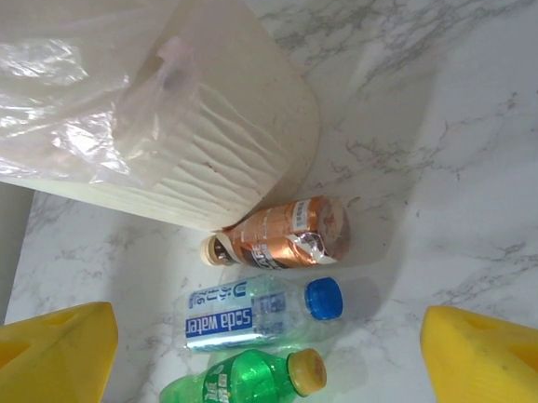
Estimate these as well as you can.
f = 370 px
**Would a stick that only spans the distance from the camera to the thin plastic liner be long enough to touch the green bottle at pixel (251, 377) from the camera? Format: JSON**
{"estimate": "no"}

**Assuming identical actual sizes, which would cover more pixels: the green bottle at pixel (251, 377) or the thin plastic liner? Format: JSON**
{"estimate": "the thin plastic liner"}

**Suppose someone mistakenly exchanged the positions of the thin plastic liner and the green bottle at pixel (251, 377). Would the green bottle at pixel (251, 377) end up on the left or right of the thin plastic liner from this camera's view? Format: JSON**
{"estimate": "left"}

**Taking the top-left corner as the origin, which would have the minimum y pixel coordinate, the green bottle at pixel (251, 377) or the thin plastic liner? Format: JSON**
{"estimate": "the thin plastic liner"}

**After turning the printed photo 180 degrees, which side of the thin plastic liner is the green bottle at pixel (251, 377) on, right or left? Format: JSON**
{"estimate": "left"}

